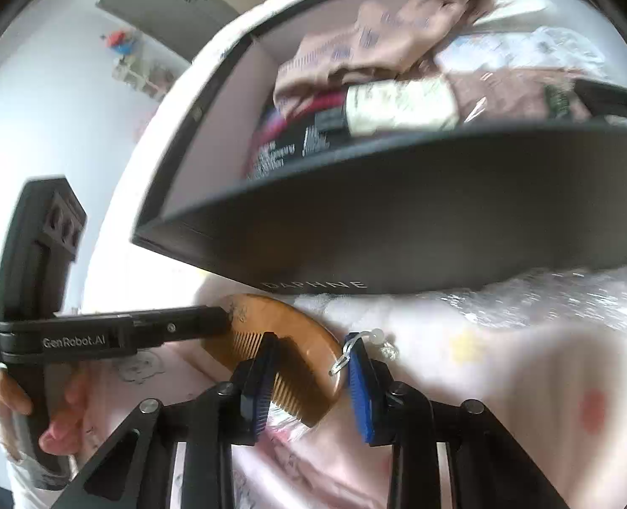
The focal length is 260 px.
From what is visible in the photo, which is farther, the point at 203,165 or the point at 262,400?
the point at 203,165

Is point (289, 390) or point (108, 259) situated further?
point (108, 259)

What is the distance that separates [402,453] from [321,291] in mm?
111

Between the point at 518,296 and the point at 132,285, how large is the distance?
49.5 cm

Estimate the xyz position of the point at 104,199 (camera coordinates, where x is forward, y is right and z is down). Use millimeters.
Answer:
(1540, -1644, -471)

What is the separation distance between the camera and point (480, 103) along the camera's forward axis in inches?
4.02

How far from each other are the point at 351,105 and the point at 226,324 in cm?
15.2

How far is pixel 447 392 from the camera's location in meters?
0.097

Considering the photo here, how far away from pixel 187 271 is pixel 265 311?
0.538ft

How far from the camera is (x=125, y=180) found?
71.8cm

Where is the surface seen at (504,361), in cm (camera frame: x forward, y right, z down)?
(8.7, 8.7, 4.7)

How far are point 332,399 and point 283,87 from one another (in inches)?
8.54

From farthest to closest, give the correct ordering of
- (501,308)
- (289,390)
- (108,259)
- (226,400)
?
(108,259)
(289,390)
(501,308)
(226,400)

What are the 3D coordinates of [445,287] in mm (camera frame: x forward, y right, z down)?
(119, 67, 16)

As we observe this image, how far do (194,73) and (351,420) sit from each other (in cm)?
111.5

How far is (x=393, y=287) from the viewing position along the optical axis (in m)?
0.128

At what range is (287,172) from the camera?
2.71 inches

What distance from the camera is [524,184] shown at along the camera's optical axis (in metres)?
0.053

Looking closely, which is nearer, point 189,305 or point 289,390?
point 289,390

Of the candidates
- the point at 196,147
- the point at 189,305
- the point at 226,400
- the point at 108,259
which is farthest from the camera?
the point at 108,259

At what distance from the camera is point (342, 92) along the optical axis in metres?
0.162

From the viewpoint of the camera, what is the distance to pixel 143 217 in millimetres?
128

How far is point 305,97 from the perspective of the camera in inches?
7.16
